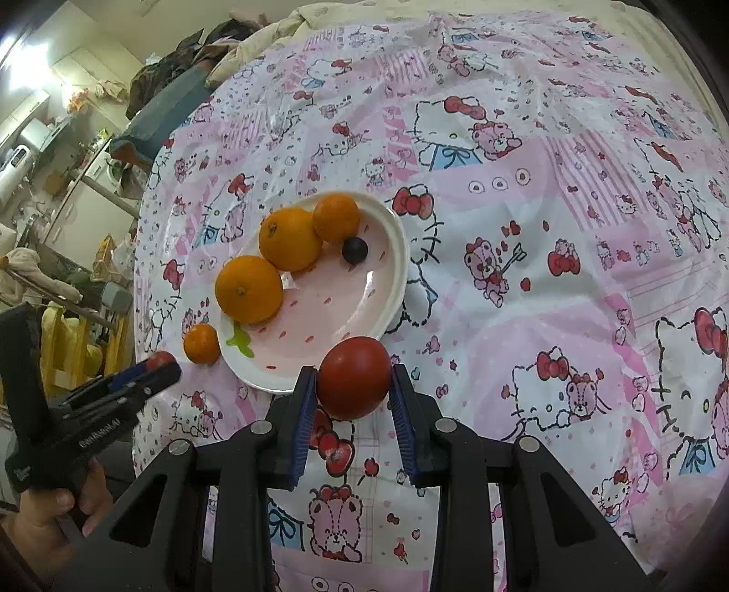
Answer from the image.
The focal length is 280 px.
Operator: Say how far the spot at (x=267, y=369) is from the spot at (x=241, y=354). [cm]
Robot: Roughly 3.5 cm.
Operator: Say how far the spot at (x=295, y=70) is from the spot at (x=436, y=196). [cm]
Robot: Roughly 46.8 cm.
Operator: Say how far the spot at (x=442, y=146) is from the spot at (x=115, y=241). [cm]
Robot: Roughly 239.8 cm.
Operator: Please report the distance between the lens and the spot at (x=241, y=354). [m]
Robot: Roughly 0.241 m.
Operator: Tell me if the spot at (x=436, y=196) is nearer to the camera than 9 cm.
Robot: Nope.
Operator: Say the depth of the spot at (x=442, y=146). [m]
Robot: Roughly 0.247 m.
